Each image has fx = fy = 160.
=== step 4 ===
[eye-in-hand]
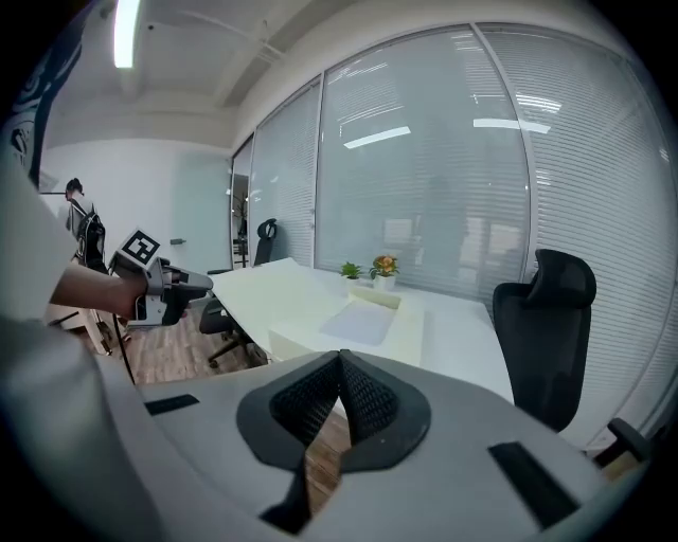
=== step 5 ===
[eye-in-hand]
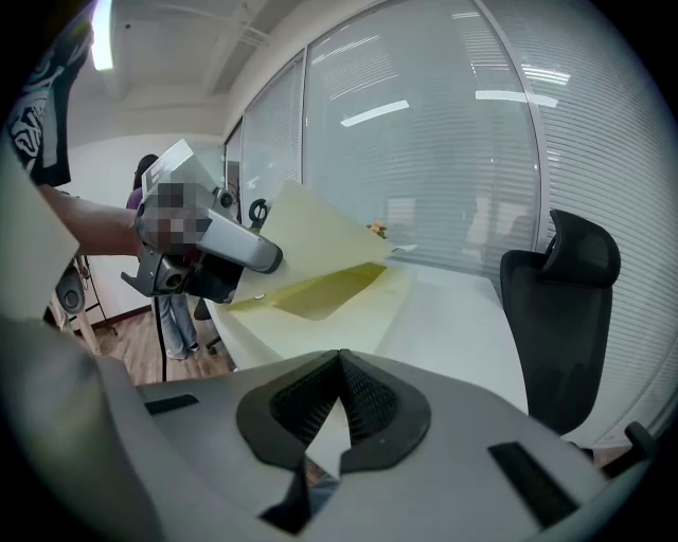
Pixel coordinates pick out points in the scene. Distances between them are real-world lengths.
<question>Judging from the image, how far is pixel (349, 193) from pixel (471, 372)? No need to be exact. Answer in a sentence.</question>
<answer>Pixel (349, 193) and pixel (471, 372) are 750mm apart.</answer>
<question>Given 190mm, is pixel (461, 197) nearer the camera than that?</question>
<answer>Nope.</answer>
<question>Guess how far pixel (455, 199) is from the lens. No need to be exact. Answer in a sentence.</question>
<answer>Seen from the camera, pixel (455, 199) lies at a depth of 450mm.</answer>
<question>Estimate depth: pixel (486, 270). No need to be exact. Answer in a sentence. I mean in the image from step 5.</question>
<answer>Pixel (486, 270) is at a depth of 434mm.</answer>
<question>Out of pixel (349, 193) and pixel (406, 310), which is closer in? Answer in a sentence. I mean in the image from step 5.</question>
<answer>Pixel (349, 193) and pixel (406, 310) differ in depth, and the closer of them is pixel (406, 310).</answer>
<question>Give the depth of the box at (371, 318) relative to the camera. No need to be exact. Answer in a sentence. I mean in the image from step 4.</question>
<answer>The depth of the box at (371, 318) is 397mm.</answer>
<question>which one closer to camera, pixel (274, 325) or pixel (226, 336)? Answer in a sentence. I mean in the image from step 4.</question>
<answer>Between pixel (274, 325) and pixel (226, 336), the lens is nearest to pixel (274, 325).</answer>
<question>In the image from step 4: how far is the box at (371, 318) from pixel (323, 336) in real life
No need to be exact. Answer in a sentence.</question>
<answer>The distance from pixel (323, 336) to the box at (371, 318) is 194mm.</answer>
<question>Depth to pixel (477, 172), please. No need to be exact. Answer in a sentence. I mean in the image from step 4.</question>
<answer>Pixel (477, 172) appears at a camera distance of 449mm.</answer>
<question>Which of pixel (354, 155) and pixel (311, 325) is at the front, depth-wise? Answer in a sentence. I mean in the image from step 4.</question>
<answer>Of pixel (354, 155) and pixel (311, 325), the lower depth value goes to pixel (311, 325).</answer>
